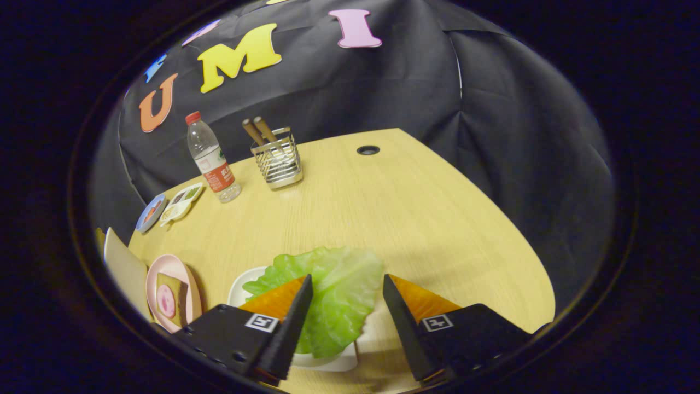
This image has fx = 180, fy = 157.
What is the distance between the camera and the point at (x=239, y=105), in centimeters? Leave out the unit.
45.1
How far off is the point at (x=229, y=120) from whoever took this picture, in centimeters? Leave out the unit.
47.6
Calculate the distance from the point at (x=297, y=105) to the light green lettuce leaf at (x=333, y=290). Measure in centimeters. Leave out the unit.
65.2
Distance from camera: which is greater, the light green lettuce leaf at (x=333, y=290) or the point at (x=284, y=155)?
point at (x=284, y=155)
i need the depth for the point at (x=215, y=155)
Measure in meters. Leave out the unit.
0.251
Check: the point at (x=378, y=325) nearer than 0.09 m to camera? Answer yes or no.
No.
